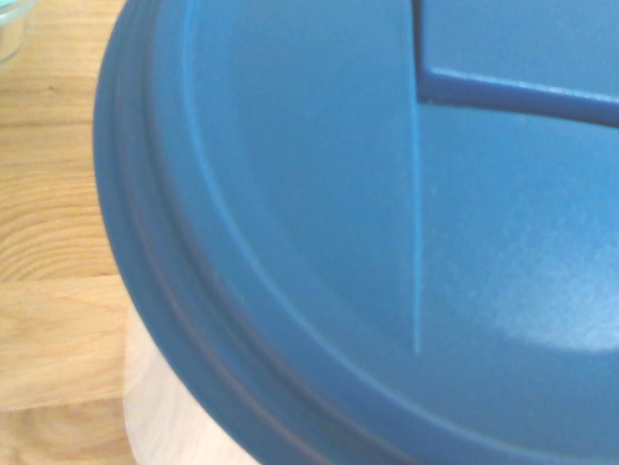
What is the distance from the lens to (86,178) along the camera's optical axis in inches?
13.13

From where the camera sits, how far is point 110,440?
11.48 inches

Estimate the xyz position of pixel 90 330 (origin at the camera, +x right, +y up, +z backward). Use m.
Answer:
(-0.087, -0.039, -0.306)

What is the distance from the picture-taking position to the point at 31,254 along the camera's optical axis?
31.3cm

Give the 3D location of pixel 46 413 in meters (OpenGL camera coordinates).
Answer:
(-0.097, -0.067, -0.290)

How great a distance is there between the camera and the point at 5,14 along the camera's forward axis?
29.6cm

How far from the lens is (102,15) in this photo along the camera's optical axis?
371 millimetres

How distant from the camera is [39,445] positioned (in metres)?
0.284

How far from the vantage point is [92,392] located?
0.297 m

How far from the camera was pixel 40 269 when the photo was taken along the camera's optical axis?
312 millimetres

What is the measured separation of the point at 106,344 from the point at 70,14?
0.539 feet

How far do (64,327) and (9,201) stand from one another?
5.9 cm

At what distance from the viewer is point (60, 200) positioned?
32.6 cm

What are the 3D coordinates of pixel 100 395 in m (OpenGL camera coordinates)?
(-0.080, -0.062, -0.297)
